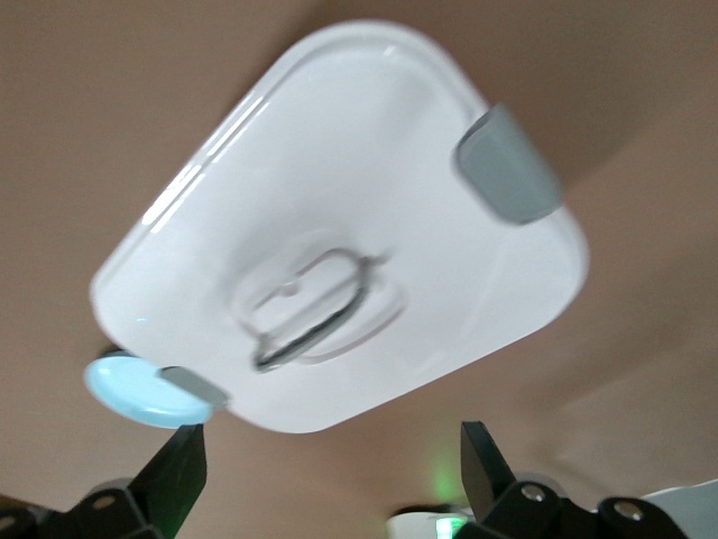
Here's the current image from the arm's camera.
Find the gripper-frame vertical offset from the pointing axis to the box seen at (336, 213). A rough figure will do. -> Up by 0.08 meters.
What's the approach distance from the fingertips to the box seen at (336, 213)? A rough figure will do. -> 0.10 meters.
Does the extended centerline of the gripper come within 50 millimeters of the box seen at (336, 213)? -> No.
